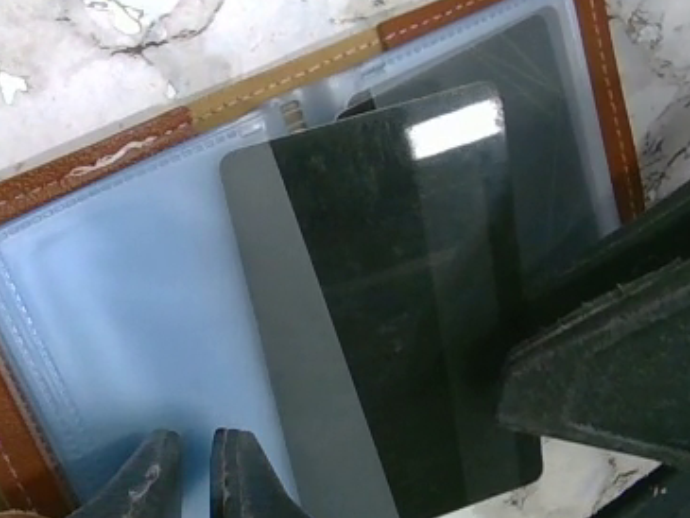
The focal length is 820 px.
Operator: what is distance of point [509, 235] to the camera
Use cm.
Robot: 17.5 centimetres
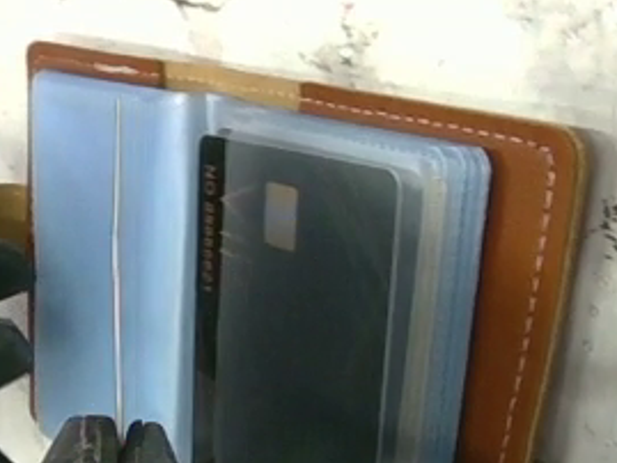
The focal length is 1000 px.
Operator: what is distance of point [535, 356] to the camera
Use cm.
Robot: 14.3 centimetres
